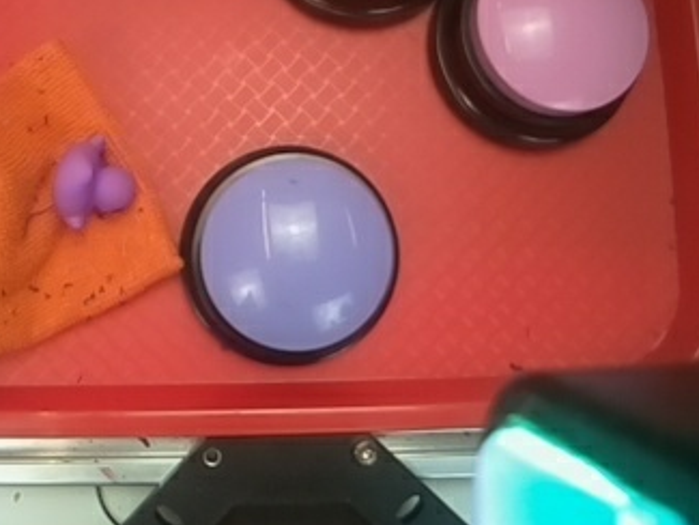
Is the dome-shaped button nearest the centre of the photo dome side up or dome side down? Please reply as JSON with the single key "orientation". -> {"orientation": "dome side up"}
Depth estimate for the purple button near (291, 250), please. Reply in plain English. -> The depth of the purple button near (291, 250) is 25.5 cm.
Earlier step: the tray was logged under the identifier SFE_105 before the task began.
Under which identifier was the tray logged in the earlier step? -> SFE_105
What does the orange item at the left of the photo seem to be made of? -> Woven or knitted fabric
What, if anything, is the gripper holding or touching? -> The gripper does not appear to be holding or touching anything.
